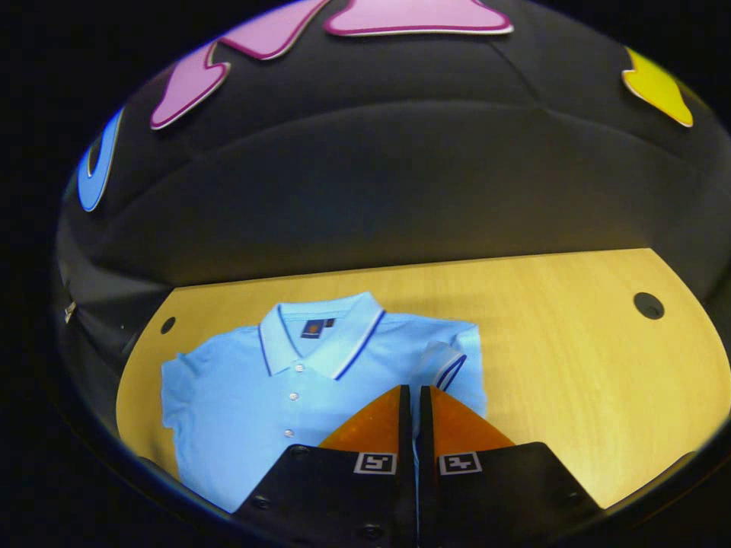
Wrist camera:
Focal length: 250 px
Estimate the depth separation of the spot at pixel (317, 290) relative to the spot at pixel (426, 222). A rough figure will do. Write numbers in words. Eighty-four millimetres
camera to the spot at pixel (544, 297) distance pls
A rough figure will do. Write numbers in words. Two hundred thirty-one millimetres
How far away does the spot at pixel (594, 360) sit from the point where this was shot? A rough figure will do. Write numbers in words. One hundred forty-two millimetres
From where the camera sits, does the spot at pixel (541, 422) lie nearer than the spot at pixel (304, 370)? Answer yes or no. Yes
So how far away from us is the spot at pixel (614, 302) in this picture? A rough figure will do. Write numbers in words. One hundred seventy-nine millimetres
